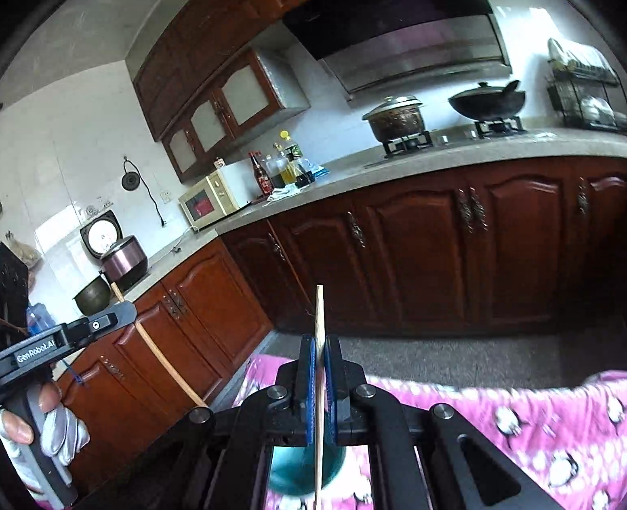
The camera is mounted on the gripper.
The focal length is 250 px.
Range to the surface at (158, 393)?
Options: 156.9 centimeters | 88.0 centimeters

88.0 centimeters

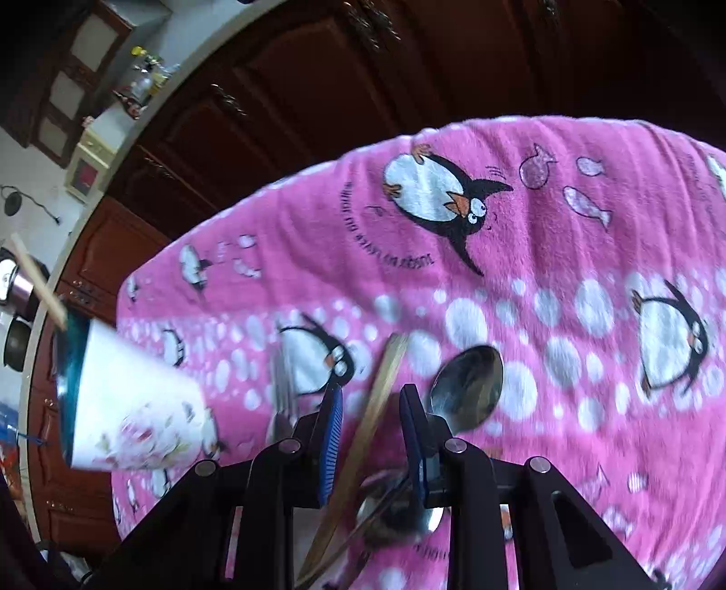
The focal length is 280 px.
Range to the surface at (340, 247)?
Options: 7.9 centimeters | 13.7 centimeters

13.7 centimeters

